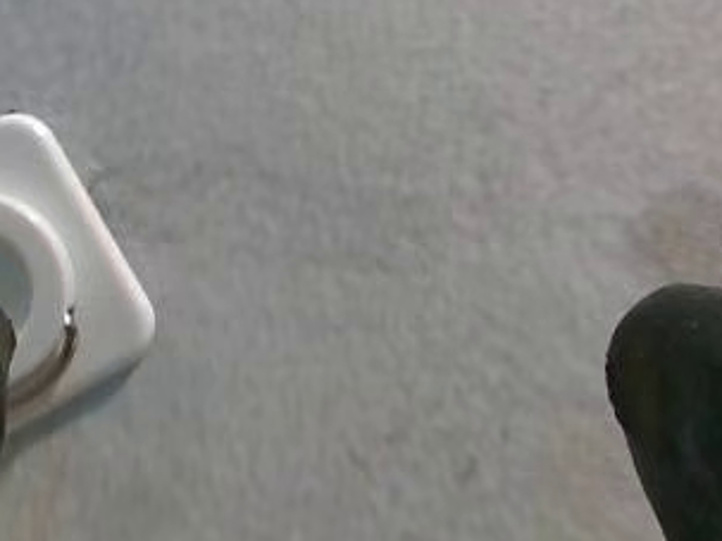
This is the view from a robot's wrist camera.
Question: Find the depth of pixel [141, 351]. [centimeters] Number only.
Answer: 13.6

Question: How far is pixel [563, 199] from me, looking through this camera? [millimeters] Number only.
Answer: 140

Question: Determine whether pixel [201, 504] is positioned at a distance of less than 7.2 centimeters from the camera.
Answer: Nope.

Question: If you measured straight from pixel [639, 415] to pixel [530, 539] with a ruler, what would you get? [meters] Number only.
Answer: 0.052

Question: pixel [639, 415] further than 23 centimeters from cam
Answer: Nope.

